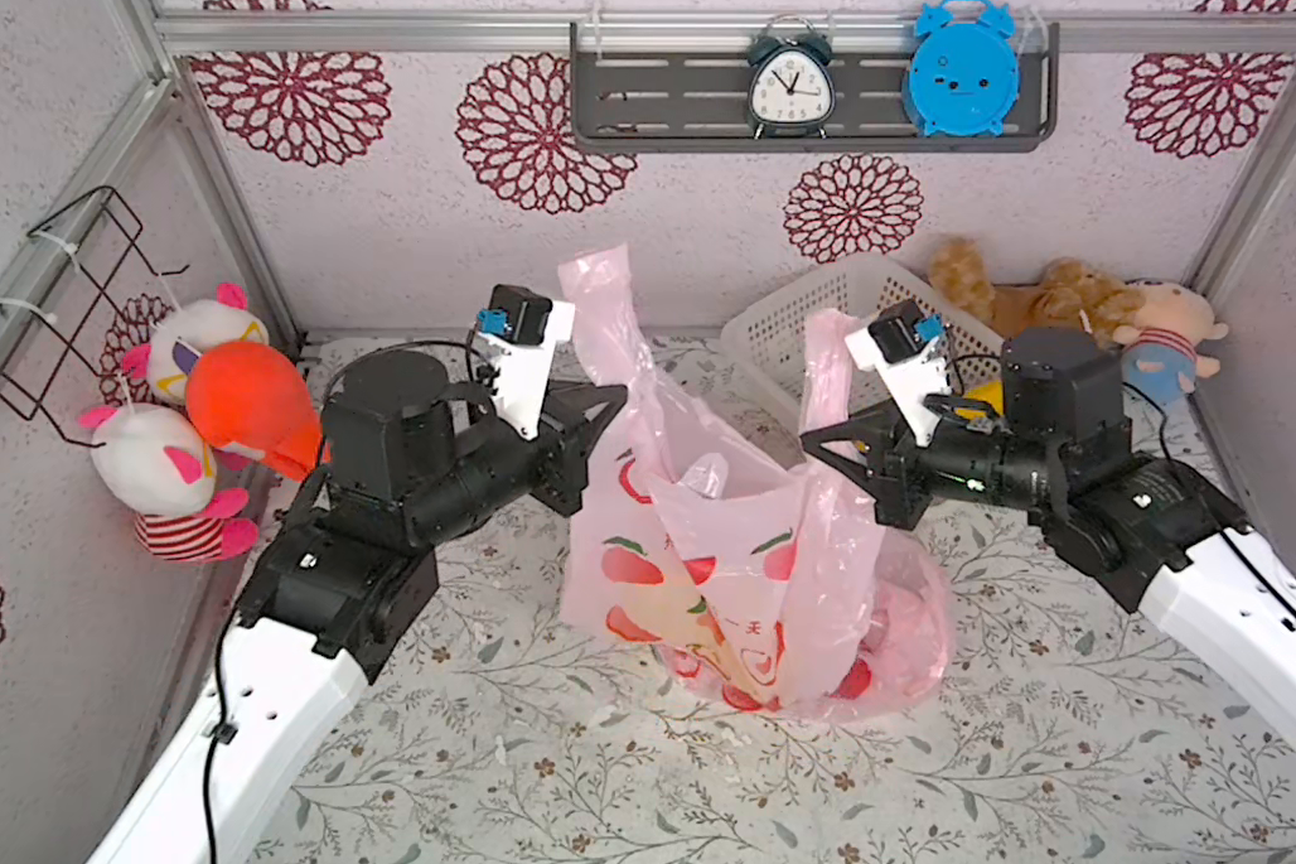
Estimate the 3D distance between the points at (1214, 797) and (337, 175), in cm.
111.8
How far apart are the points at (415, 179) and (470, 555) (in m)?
0.444
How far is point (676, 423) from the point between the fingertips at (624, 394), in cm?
8.5
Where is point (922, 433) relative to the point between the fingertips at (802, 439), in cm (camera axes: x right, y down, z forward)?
7.3, -0.5, -7.1
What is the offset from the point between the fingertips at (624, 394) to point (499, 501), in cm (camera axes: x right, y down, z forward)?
-7.2, 7.1, -9.5
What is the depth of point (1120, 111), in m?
1.038
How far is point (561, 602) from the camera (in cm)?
80.8
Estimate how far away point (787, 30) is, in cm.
93.4
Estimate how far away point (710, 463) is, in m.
0.658
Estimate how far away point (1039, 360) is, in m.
0.553
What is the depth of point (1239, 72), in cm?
100.9
